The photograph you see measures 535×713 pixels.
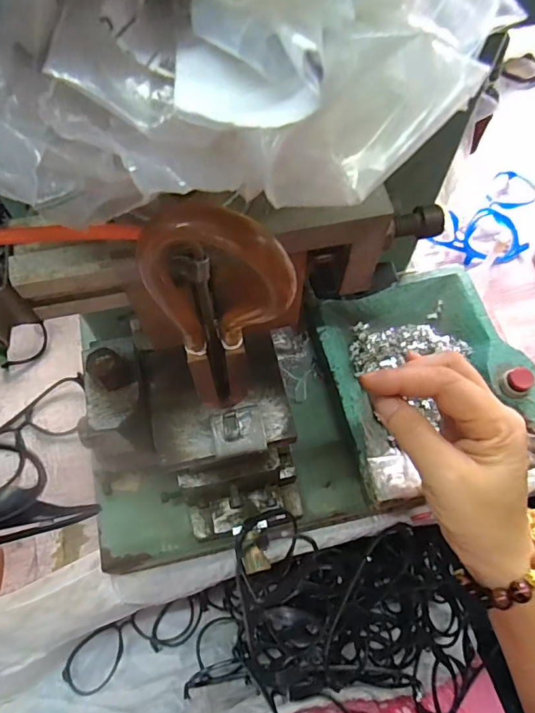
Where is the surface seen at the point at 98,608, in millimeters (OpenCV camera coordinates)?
(-139, 207, 391)

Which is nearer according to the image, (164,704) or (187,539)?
(187,539)

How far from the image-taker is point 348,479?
0.392 m

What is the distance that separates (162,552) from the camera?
0.371m

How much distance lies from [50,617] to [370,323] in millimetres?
366

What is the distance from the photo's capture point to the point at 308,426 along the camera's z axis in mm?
416

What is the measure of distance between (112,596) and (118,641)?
11.5 cm

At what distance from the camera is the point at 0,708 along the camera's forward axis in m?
0.462

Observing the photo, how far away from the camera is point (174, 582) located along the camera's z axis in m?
0.401

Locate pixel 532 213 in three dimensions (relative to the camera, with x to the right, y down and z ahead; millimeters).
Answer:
(293, -157, 551)

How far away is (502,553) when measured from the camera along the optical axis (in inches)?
10.41

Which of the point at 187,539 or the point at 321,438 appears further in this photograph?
the point at 321,438

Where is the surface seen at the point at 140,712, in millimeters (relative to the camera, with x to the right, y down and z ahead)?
(-117, 327, 432)

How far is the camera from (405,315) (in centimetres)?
44.4

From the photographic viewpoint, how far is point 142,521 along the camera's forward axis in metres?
0.380

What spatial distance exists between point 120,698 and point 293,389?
1.098 feet

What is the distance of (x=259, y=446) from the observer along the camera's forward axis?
261mm

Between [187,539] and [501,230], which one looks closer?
[187,539]

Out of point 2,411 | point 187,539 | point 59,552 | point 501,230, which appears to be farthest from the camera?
point 501,230

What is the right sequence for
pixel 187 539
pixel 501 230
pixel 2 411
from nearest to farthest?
pixel 187 539 < pixel 2 411 < pixel 501 230

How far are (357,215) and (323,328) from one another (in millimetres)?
264

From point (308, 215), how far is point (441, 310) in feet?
1.048

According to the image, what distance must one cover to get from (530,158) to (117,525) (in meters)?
0.619
